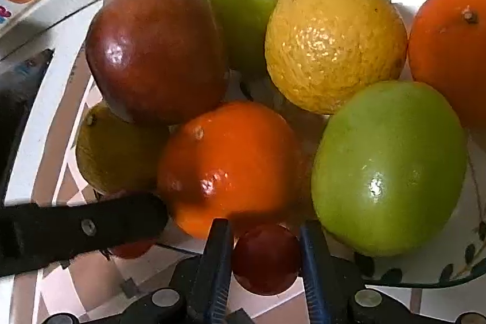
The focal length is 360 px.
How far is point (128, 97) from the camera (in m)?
0.14
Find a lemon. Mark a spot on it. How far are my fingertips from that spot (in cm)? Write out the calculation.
Where the fingertips would meet: at (268, 237), depth ≈ 12.9 cm
Lemon: at (335, 38), depth ≈ 12.7 cm
Forward = object depth − fingertip depth = 12.7 − 12.9 = -0.2 cm
Right of the fingertips ≈ 2.5 cm
Down from the fingertips ≈ -7.4 cm
Distance = √(forward² + right² + down²) = √((-0.2)² + 2.5² + (-7.4)²) = 7.8 cm
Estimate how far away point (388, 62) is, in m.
0.13
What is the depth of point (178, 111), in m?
0.14
